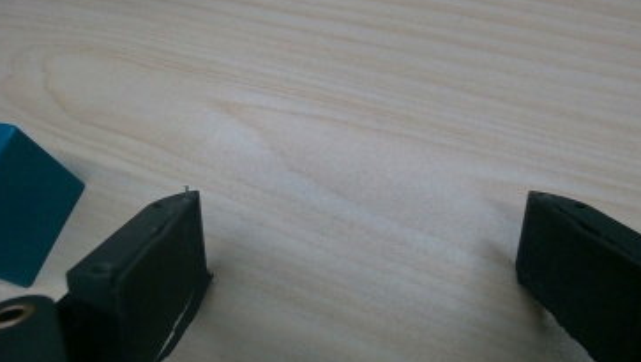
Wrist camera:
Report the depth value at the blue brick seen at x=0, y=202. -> roughly 88 millimeters
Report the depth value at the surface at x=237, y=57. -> roughly 141 millimeters
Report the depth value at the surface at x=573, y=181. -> roughly 112 millimeters
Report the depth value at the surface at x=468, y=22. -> roughly 147 millimeters
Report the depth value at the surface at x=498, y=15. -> roughly 149 millimeters
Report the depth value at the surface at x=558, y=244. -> roughly 75 millimeters
